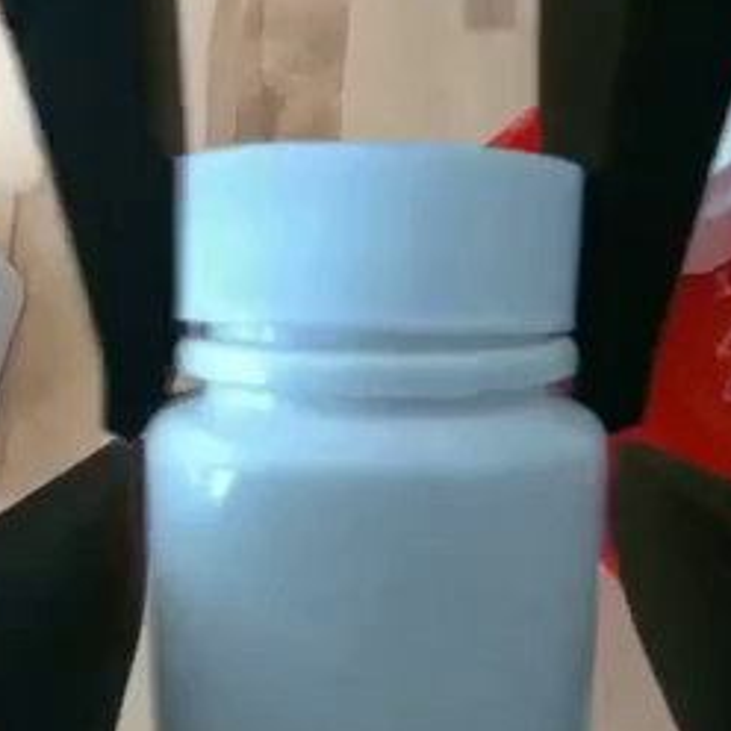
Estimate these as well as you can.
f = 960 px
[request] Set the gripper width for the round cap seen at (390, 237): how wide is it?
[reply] 0.6 inches
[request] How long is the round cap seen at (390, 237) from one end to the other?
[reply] 1.4 inches
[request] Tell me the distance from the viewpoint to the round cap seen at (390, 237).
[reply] 3.0 inches
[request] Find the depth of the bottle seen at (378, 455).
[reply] 2.9 inches
